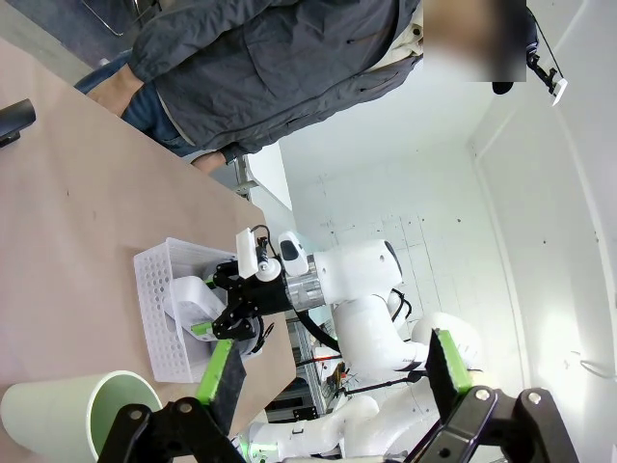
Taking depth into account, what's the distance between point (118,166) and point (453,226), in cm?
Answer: roughly 353.1 cm
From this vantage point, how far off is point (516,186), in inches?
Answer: roughly 107.8 in
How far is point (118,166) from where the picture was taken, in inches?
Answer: roughly 19.5 in
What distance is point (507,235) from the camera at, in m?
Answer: roughly 3.142 m
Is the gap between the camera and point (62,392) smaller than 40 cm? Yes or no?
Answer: yes
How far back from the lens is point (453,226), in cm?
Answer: roughly 350.6 cm
